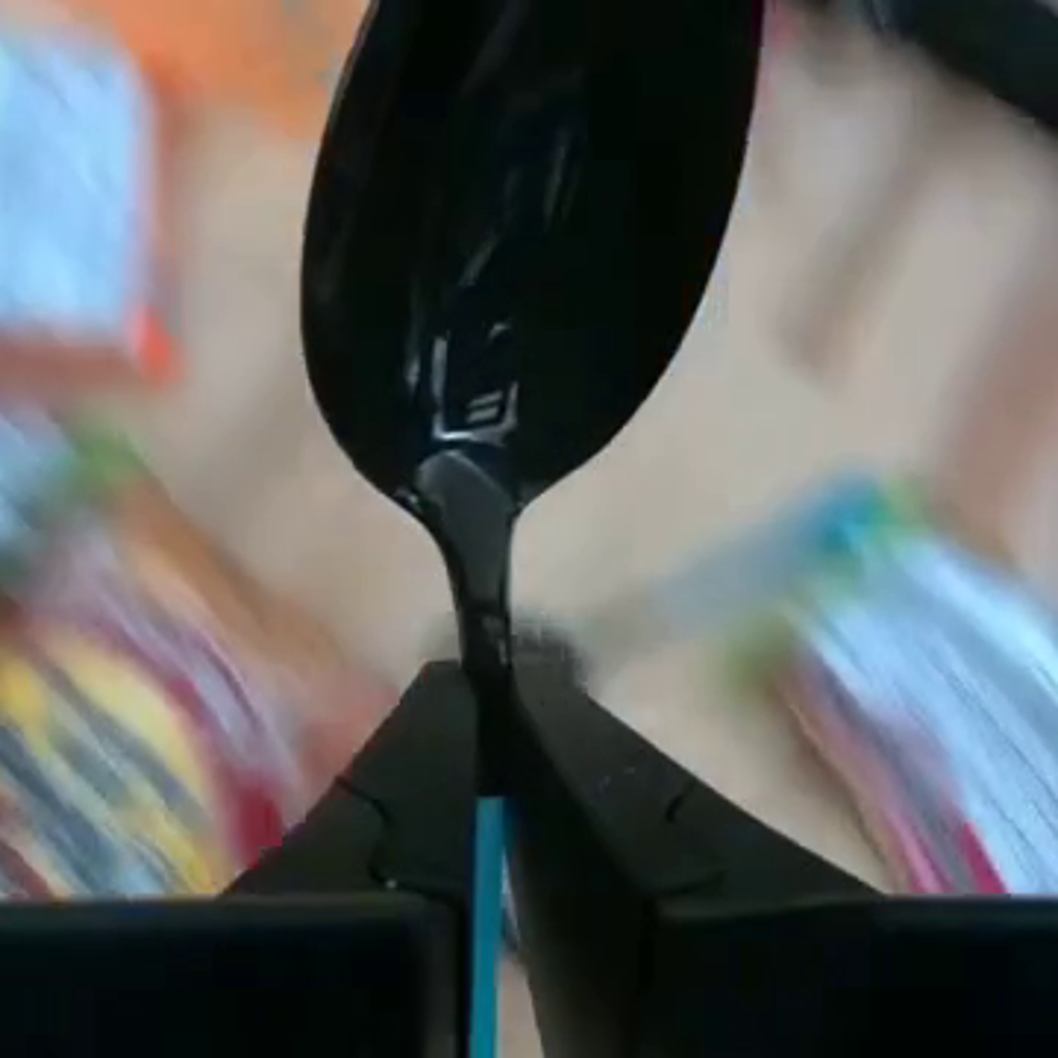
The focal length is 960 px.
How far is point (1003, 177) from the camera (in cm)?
44.6
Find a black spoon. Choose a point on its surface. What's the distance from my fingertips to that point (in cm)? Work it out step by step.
Where the fingertips would meet: pixel (493, 704), depth ~ 11.0 cm
Black spoon: pixel (524, 248), depth ~ 9.8 cm
Forward = object depth - fingertip depth = 9.8 - 11.0 = -1.2 cm
Right of the fingertips ~ 0.2 cm
Down from the fingertips ~ -4.9 cm
Total distance = sqrt(forward**2 + right**2 + down**2) = sqrt((-1.2)**2 + 0.2**2 + (-4.9)**2) = 5.0 cm
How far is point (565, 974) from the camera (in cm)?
7.4
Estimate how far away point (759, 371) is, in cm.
37.5
